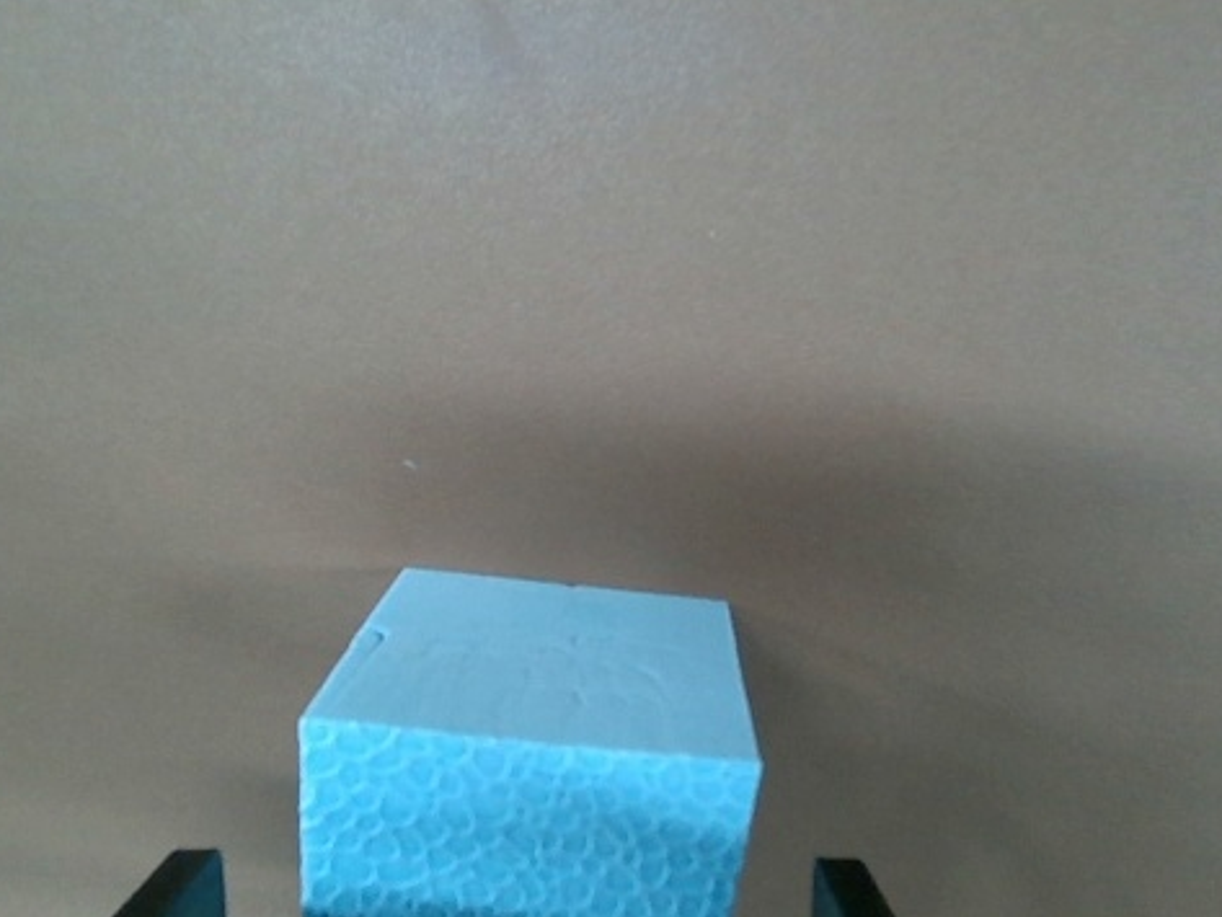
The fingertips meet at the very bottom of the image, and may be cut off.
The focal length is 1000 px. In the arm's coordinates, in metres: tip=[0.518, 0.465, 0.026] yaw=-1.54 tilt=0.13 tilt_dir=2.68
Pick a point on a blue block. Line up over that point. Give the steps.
Blue block: pixel (530, 874)
Spot straight below the gripper: (527, 876)
Gap right in the image ≈ 0.006 m
Gap up in the image ≈ 0.025 m
Image right, in the arm's axes = (cos(yaw), sin(yaw)) = (cos(-1.54), sin(-1.54)) = (0.031, -1.000)
Image up, in the arm's axes = (-sin(yaw), cos(yaw)) = (1.000, 0.031)
Move = gap right · image right + gap up · image up = 0.006 · (0.031, -1.000) + 0.025 · (1.000, 0.031) = (0.025, -0.005) m
New position = tip + move = (0.518, 0.465) + (0.025, -0.005) = (0.543, 0.460) m
Length of the move = √(0.025² + (-0.005)²) = 0.025 m
Lined up already (within 0.02 m)? 0.025 ≥ 0.02, so no
